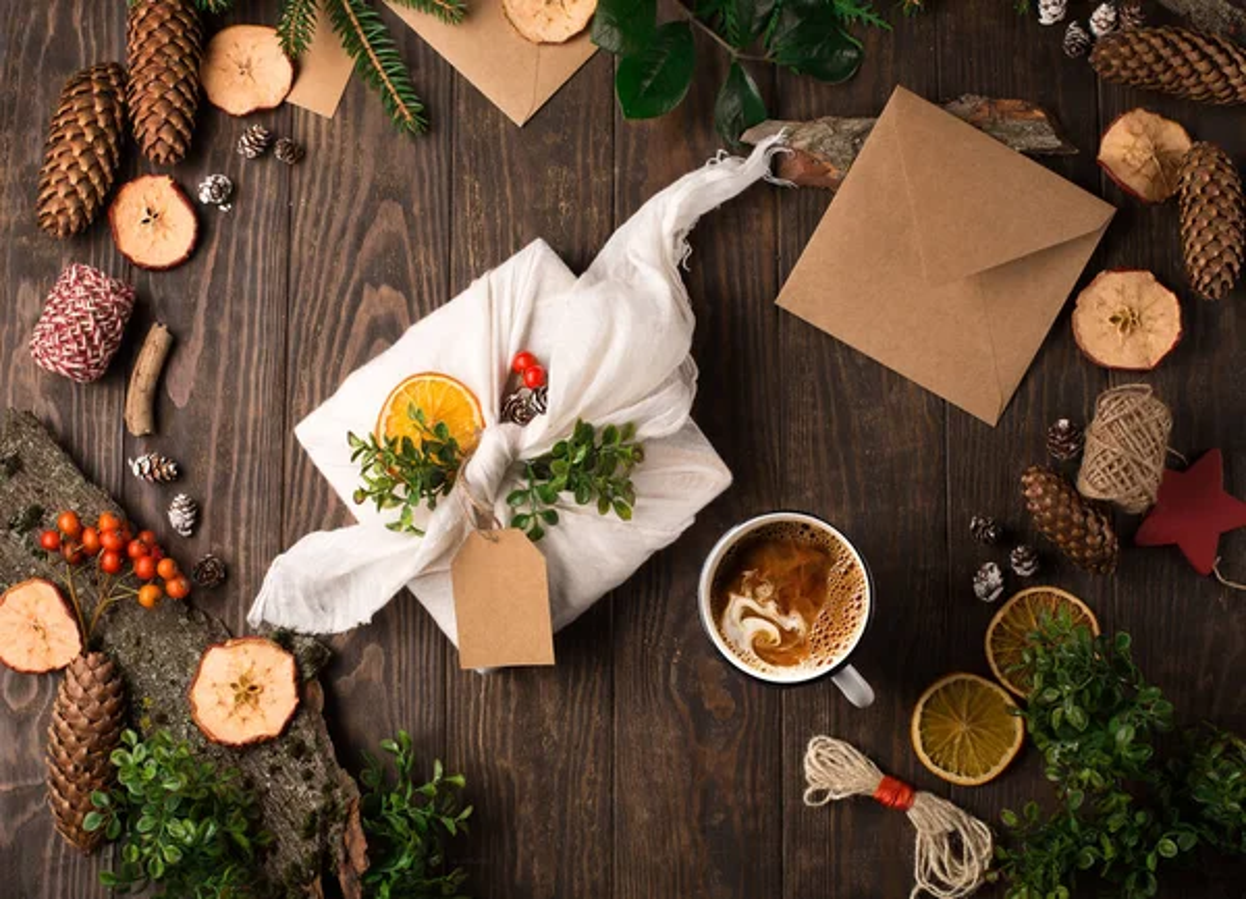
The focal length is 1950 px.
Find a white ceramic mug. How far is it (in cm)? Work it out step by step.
Pixel: (794, 675)
Edges: (725, 534), (864, 706)
Apparent size = sqrt((864 - 725)**2 + (706 - 534)**2) = 221 px
True size ~ 11.2 cm
Distance from the camera = focal length * true size / apparent size = 1950 * 11.2 / 221 = 98.8 cm
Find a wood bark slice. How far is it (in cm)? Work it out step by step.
Pixel: (848, 135)
Edges: (744, 140), (1055, 123)
Apparent size = sqrt((1055 - 744)**2 + (140 - 123)**2) = 311 px
True size ~ 16.8 cm
Distance from the camera = focal length * true size / apparent size = 1950 * 16.8 / 311 = 105.3 cm
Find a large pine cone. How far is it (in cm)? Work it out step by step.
Pixel: (84, 744)
Edges: (71, 843), (96, 652)
Apparent size = sqrt((96 - 71)**2 + (843 - 652)**2) = 193 px
True size ~ 10.2 cm
Distance from the camera = focal length * true size / apparent size = 1950 * 10.2 / 193 = 103.1 cm
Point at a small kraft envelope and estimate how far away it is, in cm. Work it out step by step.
Pixel: (945, 254)
Edges: (854, 162), (1037, 349)
Apparent size = sqrt((1037 - 854)**2 + (349 - 162)**2) = 262 px
True size ~ 14.1 cm
Distance from the camera = focal length * true size / apparent size = 1950 * 14.1 / 262 = 104.9 cm
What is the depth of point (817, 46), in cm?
104.1
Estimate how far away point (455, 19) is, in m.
1.061
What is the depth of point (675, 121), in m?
1.072
